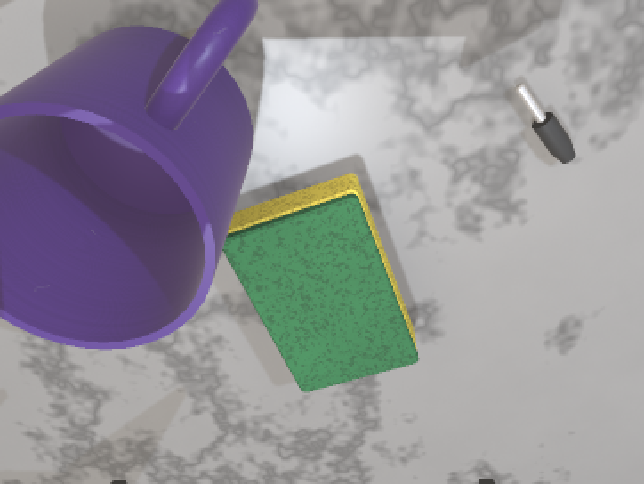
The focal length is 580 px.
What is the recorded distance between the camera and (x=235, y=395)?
1.056 feet

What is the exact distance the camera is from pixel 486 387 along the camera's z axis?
0.315 meters

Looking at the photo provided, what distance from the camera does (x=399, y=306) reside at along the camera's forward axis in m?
0.258

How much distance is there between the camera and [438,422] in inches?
12.98

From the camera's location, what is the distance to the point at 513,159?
248mm

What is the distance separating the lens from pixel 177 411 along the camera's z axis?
0.329m

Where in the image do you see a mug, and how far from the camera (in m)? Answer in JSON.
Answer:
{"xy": [89, 194], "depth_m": 0.247}

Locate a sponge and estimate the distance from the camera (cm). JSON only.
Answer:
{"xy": [322, 283], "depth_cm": 25.1}

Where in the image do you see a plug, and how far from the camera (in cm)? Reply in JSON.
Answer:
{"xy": [547, 127], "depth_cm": 23.1}

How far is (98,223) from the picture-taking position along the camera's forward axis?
0.784ft

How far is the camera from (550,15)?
220 mm
